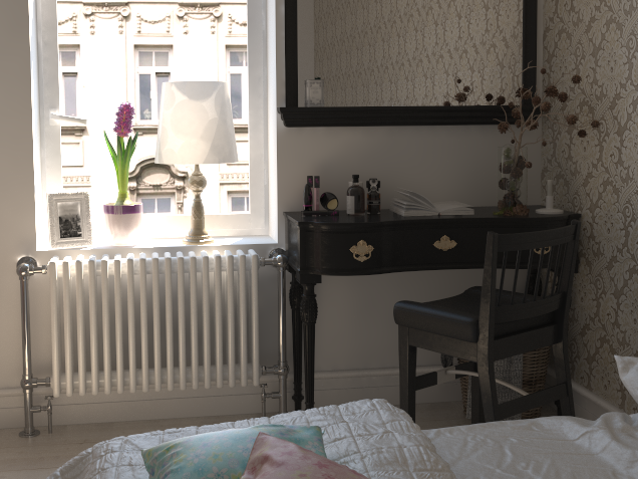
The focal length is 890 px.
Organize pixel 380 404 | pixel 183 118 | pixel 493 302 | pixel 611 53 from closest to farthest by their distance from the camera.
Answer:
pixel 380 404 < pixel 493 302 < pixel 611 53 < pixel 183 118

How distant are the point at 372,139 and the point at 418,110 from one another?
22 centimetres

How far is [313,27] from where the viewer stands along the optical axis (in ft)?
11.5

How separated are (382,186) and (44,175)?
1.40m

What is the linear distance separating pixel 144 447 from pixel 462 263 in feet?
5.75

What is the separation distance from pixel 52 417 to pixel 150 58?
1.50m

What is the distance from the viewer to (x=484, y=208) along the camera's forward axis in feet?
12.0

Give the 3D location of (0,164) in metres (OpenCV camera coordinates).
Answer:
(-1.22, -0.29, 3.33)

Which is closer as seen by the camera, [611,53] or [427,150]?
[611,53]

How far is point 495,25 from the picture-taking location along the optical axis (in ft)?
11.9

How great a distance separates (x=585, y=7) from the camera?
334 centimetres

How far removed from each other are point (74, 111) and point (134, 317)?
90 cm

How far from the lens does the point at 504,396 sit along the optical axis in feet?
11.3

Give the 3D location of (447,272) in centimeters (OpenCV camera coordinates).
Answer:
(54, 14, 375)

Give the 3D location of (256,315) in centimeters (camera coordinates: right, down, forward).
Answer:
(-24, 29, 344)

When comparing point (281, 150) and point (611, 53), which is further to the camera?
point (281, 150)

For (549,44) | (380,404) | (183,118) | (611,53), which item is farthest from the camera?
(549,44)

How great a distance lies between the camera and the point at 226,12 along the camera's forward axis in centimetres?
367

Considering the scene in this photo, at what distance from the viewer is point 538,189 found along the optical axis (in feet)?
12.4

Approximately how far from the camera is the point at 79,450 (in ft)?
10.6

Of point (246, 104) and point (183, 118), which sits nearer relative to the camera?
point (183, 118)

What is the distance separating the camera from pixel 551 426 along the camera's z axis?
2.10 metres

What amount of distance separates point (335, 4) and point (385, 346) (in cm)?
142
